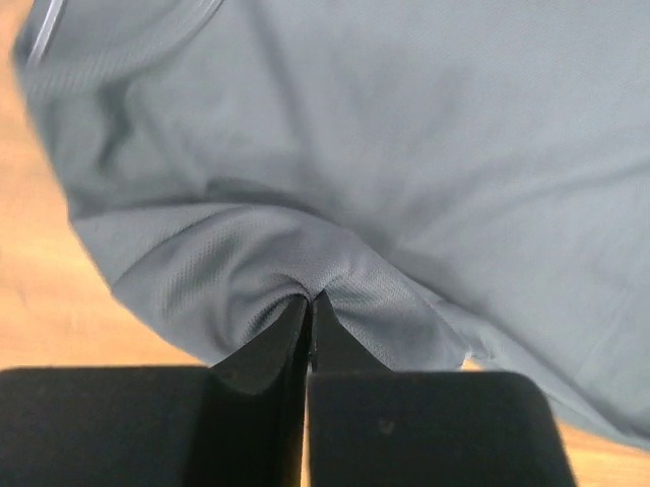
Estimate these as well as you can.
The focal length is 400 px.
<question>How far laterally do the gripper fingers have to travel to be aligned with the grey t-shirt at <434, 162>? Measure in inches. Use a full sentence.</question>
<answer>Lining my fingers up with the grey t-shirt at <434, 162> takes a sideways move of 2.3 in right.</answer>
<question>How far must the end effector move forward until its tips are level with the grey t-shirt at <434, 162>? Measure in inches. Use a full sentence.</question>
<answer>Along the gripper's pointing direction, the grey t-shirt at <434, 162> lies ahead of the fingertips by 2.9 in.</answer>
